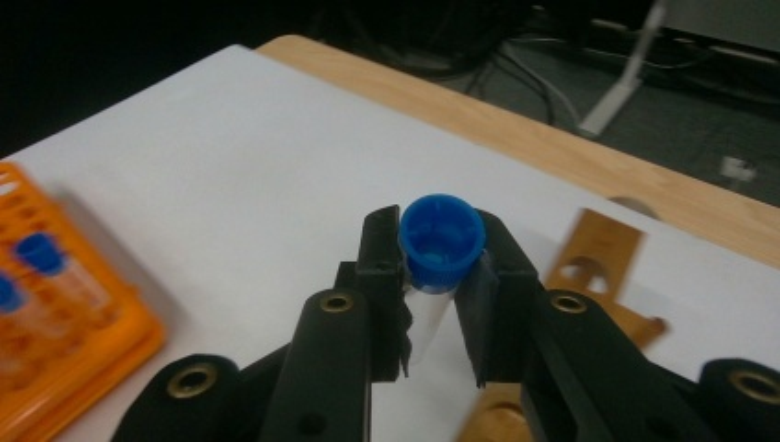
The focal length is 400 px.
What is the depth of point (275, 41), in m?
0.62
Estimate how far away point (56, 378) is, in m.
0.22
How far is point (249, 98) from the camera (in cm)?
48.3
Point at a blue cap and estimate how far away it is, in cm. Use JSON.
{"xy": [442, 227], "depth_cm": 8.7}
